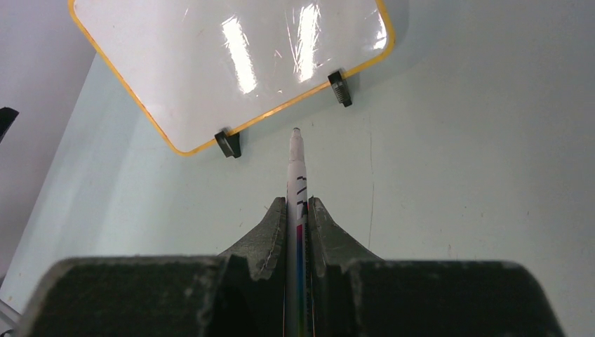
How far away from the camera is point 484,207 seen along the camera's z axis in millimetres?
243

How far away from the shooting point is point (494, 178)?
245mm

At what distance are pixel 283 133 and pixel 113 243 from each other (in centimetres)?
31.4

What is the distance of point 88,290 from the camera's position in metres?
0.03

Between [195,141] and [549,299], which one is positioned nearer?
[549,299]

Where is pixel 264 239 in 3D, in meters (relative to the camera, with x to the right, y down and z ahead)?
(-0.011, 0.021, 0.092)

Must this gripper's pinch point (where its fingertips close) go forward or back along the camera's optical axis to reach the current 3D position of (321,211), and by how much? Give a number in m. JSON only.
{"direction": "back", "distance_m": 0.029}

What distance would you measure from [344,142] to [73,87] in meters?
0.70

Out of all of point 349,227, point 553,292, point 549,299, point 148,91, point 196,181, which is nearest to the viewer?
point 549,299

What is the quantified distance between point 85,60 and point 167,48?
53.8cm

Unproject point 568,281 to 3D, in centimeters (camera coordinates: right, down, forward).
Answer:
(18.6, 7.7, 20.7)

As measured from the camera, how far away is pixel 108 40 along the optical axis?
33.5 centimetres

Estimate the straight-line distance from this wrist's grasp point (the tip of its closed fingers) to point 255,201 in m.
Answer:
0.21

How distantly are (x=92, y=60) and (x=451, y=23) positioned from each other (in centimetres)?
78.3

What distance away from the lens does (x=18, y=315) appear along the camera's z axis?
0.51 metres

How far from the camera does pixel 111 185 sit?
0.49 meters

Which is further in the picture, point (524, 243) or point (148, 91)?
point (148, 91)

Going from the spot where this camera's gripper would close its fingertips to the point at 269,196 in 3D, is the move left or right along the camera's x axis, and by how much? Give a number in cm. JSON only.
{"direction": "left", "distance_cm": 3.4}

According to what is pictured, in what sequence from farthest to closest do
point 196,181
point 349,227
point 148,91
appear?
point 196,181
point 148,91
point 349,227

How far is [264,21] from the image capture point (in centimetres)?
30.2

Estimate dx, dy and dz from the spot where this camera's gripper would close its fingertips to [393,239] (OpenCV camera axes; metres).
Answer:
(0.084, 0.045, 0.118)

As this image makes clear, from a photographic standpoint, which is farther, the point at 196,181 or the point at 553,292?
the point at 196,181

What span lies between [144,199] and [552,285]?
0.47m

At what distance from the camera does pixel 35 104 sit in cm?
63.5

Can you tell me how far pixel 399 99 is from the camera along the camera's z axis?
0.30 meters

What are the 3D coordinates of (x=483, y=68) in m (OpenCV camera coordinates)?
(0.169, -0.093, 0.274)

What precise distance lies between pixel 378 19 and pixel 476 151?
15.1cm
